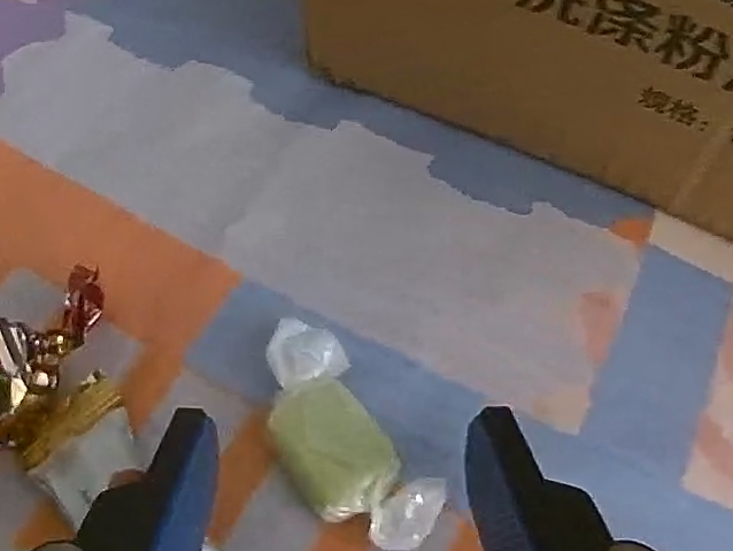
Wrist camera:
- Tell me the distance between the camera and the pale green candy. I need it in inches. Round it.
= 5
- i wonder if the pale green candy is wider than 2 in
= no
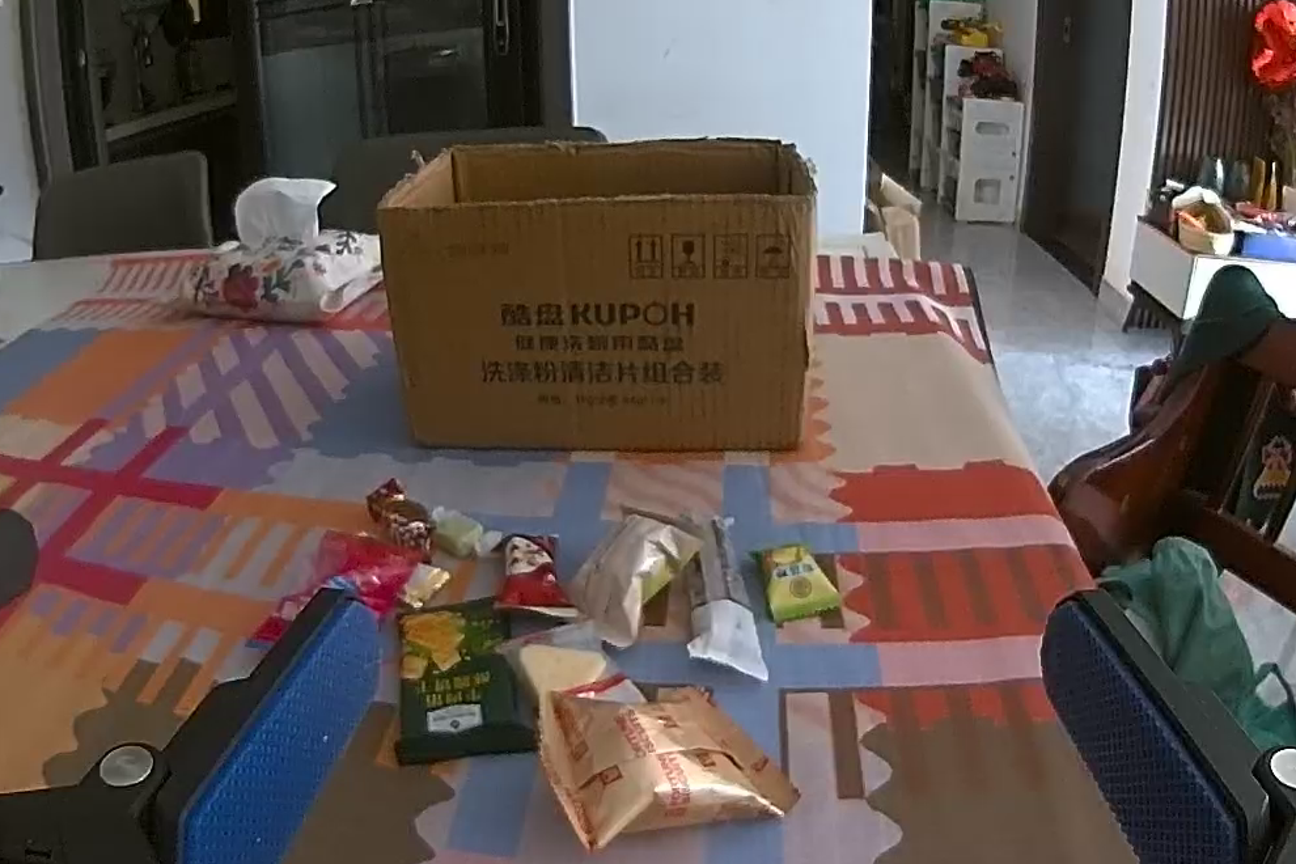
- Tell me the distance between the camera and the box located at (572, 293). I need it in inches. Round it.
= 16
- i wonder if the box located at (572, 293) is wider than 13 in
= no
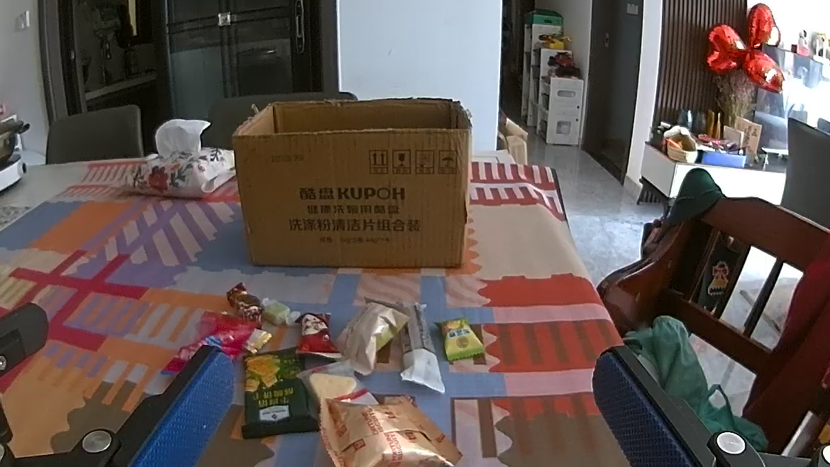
- Tell me the distance between the camera and the box located at (338, 182). I need it in inches. Round it.
= 16
